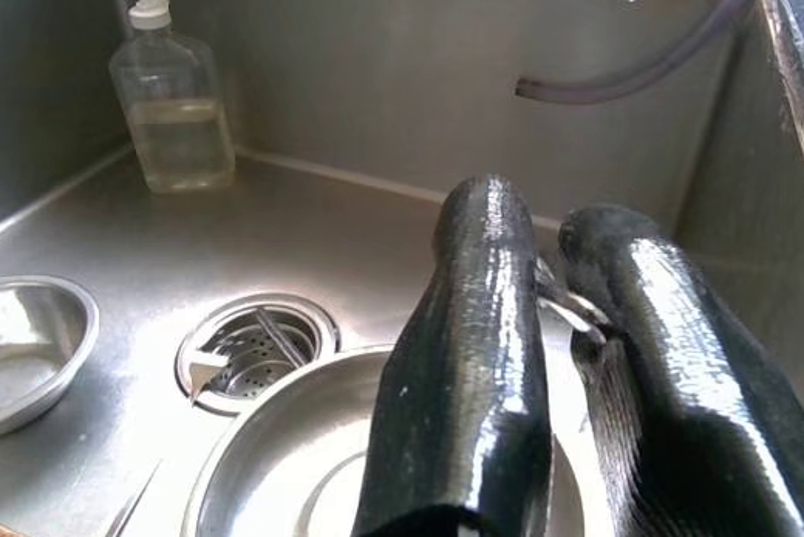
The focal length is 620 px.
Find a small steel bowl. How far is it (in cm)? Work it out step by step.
Pixel: (10, 350)
Edges: (31, 276), (31, 421)
Apparent size = 421 - 276 = 145 px
Real size ~ 9.5 cm
Distance from the camera = focal length * real size / apparent size = 620 * 9.5 / 145 = 40.6 cm
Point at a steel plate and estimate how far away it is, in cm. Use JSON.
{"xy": [274, 474], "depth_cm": 33.4}
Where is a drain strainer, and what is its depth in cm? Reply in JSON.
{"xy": [257, 341], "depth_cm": 43.2}
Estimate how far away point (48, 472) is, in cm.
34.4
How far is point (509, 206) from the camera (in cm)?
8.7
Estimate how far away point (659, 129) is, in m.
0.446
